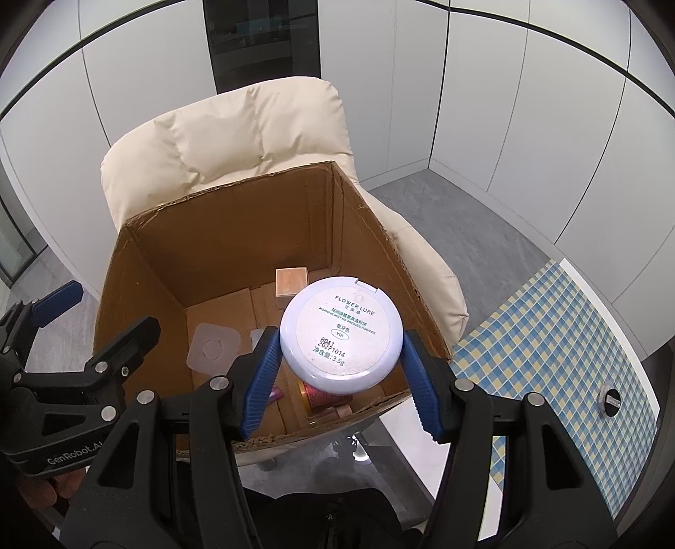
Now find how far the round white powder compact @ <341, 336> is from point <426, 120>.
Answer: approximately 144.6 centimeters
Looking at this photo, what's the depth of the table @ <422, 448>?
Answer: approximately 25.0 centimeters
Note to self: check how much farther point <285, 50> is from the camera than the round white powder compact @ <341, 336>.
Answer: approximately 50.2 centimeters
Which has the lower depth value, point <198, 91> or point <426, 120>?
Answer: point <198, 91>
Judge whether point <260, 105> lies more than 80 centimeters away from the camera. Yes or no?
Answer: no
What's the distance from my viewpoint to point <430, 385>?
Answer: approximately 7.7 centimeters
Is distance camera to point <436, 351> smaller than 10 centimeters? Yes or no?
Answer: no
